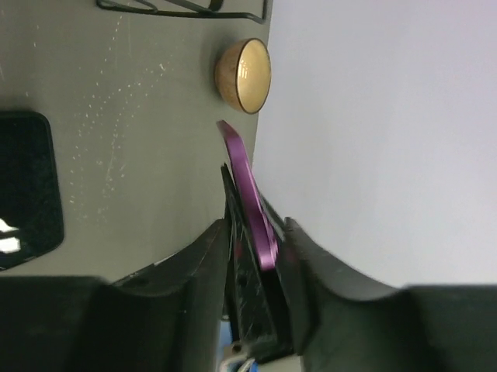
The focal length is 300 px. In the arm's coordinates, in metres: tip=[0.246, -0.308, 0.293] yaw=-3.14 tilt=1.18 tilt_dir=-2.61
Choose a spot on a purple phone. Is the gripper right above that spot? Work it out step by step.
Purple phone: at (262, 234)
Where the gripper would land: (254, 225)
Offset right in the image ≈ 0.002 m
Offset up in the image ≈ -0.006 m
Image right, in the arm's axes = (cos(yaw), sin(yaw)) = (cos(-3.14), sin(-3.14)) = (-1.000, -0.002)
Image up, in the arm's axes = (-sin(yaw), cos(yaw)) = (0.002, -1.000)
Move = offset right × image right + offset up × image up = 0.002 × (-1.000, -0.002) + (-0.006) × (0.002, -1.000) = (-0.002, 0.006) m
Goal = tip + move = (0.246, -0.308) + (-0.002, 0.006) = (0.244, -0.302) m
Distance to move = √((-0.002)² + 0.006²) = 0.006 m
Lined up (within 0.02 m)? 0.006 < 0.02, so yes
